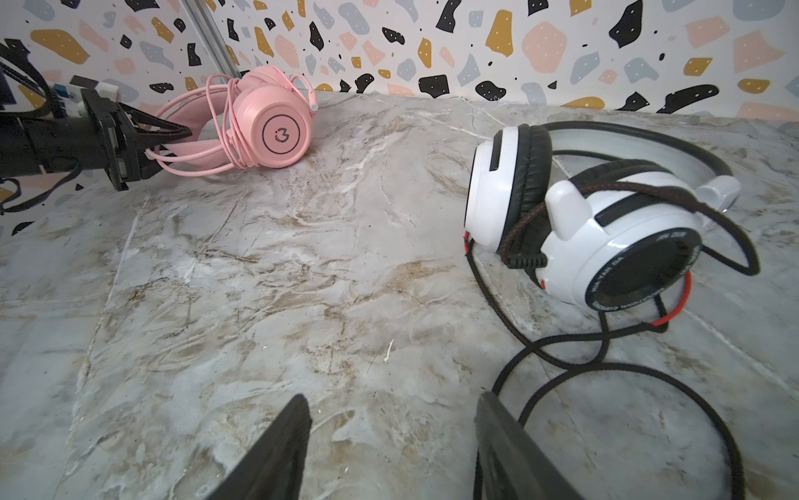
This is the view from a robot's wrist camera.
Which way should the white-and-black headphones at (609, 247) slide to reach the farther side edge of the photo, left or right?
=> left
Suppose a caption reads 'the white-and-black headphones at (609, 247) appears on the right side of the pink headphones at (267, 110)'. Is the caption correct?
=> yes
